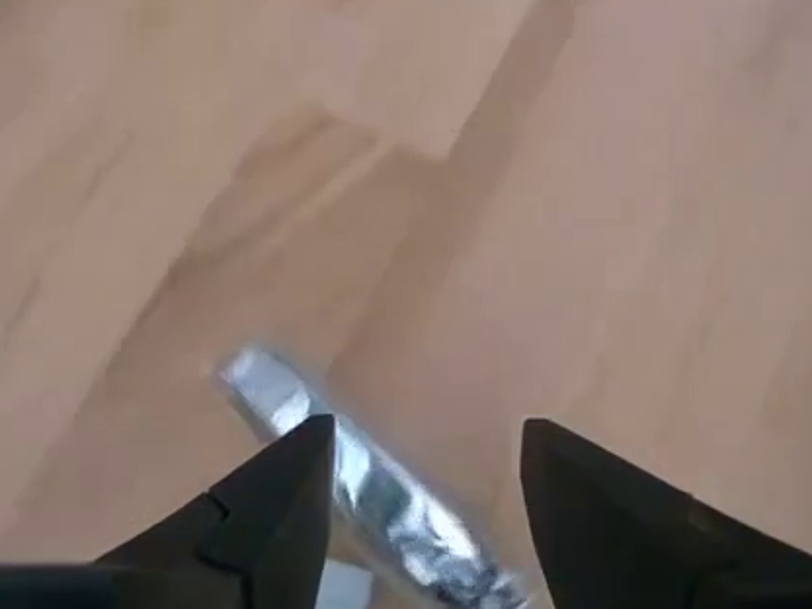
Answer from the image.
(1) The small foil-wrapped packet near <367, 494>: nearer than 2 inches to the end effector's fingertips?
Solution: yes
